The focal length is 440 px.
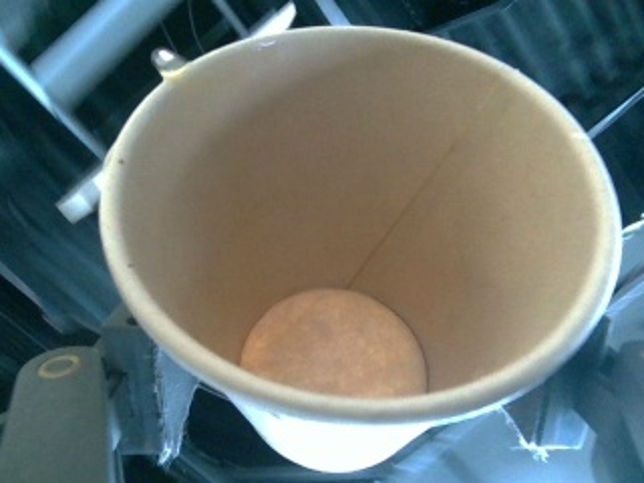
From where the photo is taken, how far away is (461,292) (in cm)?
11.0

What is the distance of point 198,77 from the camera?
0.256 ft

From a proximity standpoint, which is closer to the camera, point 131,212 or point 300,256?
point 131,212

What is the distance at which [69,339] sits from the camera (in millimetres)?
1080

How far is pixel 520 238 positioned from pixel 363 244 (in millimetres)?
67

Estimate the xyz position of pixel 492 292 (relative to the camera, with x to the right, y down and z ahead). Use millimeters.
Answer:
(36, 11, 94)

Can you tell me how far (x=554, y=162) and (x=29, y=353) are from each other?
1.285 meters

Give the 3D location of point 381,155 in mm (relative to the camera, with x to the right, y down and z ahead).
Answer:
(15, -22, 113)

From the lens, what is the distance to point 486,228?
9.5cm

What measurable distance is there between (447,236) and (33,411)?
0.094 m

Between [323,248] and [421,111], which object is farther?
[323,248]

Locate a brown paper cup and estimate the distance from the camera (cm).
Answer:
(365, 250), 15.0 cm

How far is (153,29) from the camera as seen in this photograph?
1777 millimetres

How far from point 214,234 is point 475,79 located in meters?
0.066

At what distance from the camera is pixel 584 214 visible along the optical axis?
2.69 inches

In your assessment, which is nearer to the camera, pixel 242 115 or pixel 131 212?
pixel 131 212

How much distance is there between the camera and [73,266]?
2006mm

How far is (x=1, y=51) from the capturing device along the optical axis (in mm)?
1561
